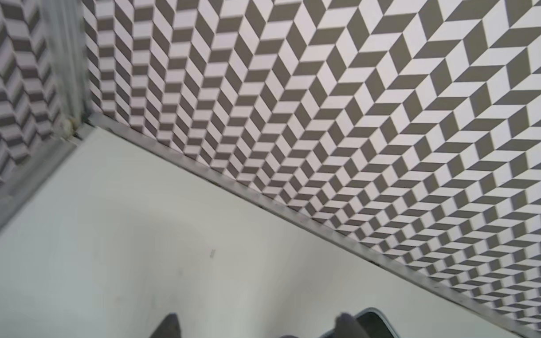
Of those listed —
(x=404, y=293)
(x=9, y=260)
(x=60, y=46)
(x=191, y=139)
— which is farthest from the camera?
(x=404, y=293)

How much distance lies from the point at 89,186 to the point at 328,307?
0.379 metres

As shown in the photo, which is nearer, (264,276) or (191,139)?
(264,276)

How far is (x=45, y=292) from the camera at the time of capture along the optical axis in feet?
1.061

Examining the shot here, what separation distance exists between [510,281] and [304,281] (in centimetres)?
35.8

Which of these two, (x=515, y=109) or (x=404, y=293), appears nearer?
(x=515, y=109)

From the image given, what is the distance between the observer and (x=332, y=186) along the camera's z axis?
1.570 ft

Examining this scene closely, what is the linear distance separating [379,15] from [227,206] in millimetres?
318

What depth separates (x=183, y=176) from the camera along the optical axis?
1.533 feet

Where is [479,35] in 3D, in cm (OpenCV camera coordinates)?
(19.5, -11.9, 29.2)

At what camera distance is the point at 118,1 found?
343 millimetres

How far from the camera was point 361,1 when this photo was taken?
0.292 m

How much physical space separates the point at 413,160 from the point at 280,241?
22.1 centimetres

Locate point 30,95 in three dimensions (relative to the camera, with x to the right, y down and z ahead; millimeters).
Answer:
(-326, -93, 378)

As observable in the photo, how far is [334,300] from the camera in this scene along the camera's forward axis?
466 mm

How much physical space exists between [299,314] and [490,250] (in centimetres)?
31.7

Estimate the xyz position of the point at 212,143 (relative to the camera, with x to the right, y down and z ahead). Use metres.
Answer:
(-0.093, -0.037, 0.474)

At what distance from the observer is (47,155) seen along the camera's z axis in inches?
17.37

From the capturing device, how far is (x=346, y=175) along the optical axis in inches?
17.96

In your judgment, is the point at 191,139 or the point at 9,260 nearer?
the point at 9,260

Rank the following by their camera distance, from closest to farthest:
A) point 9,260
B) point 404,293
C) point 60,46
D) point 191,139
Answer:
point 9,260 → point 60,46 → point 191,139 → point 404,293

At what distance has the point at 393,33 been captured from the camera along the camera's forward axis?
1.004 feet

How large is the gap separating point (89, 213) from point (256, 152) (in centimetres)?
24.9
